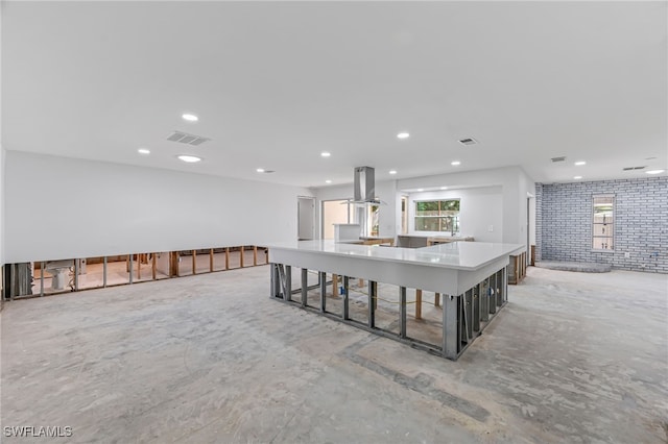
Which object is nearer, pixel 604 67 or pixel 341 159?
pixel 604 67

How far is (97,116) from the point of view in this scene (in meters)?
3.13

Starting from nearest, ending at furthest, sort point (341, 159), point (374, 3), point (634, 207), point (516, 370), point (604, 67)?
point (374, 3), point (604, 67), point (516, 370), point (341, 159), point (634, 207)

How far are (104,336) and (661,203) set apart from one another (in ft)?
38.4

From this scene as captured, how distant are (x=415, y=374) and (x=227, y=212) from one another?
6.52m

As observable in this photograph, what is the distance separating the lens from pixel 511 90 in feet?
8.08

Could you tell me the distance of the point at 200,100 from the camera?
8.87 ft

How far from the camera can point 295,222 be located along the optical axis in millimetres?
9461

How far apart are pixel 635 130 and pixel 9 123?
7.70 metres

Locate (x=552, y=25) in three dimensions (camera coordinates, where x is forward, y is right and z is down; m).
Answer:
(1.64, 1.28, -1.15)

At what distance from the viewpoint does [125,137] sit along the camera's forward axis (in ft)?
12.8

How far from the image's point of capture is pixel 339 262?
3717 millimetres

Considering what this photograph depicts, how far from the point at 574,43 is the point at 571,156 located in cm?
417

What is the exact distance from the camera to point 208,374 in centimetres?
242

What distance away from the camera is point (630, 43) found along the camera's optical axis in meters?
1.80

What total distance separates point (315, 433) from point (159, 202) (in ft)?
20.3

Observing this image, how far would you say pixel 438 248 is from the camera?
3.97 meters

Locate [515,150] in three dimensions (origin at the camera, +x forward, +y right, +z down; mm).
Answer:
(4594, 2973, -1174)

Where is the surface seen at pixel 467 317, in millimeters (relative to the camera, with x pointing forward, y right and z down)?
(3008, 1430, 1026)

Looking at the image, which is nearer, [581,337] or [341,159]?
[581,337]

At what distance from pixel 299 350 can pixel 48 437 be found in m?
1.80

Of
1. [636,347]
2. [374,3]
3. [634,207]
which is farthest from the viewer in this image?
[634,207]

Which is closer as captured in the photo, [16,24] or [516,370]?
[16,24]
